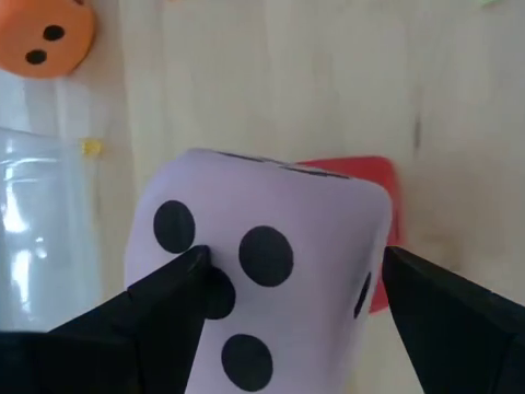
Operator: In gripper coordinates, how is the pink die @ (259,278) offset from the fingertips in centimetres? Just the number. Use signs: + is right and down and forward.
Robot: -1.0, 0.1, -0.8
